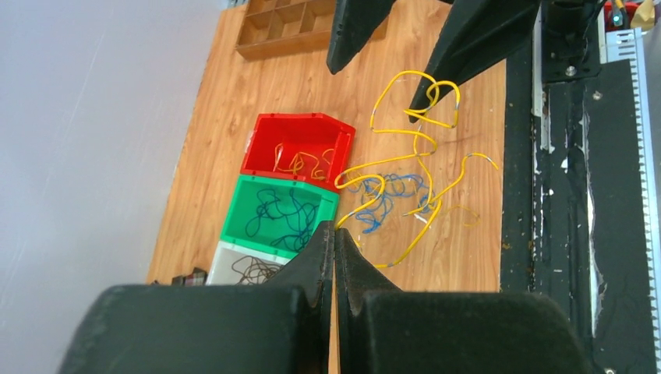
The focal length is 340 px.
Is it more than 95 centimetres from the camera to point (617, 322)?
A: No
B: Yes
Answer: A
Is point (54, 317) nearer than 30 centimetres to the camera or not?
A: Yes
B: No
Answer: B
is point (566, 226) closer than 30 centimetres to the camera
A: No
B: Yes
Answer: A
What is the depth value of point (553, 282)?
A: 20.3 centimetres
B: 89.0 centimetres
C: 42.5 centimetres
Answer: C
In this picture, how far from the camera is point (459, 187)?
A: 51.0 centimetres
B: 75.6 centimetres
C: 34.4 centimetres
Answer: A
How far off is point (590, 26) from whoever took this picture?
A: 22.6 centimetres
B: 48.3 centimetres
C: 221.5 centimetres
D: 103.5 centimetres
Answer: B
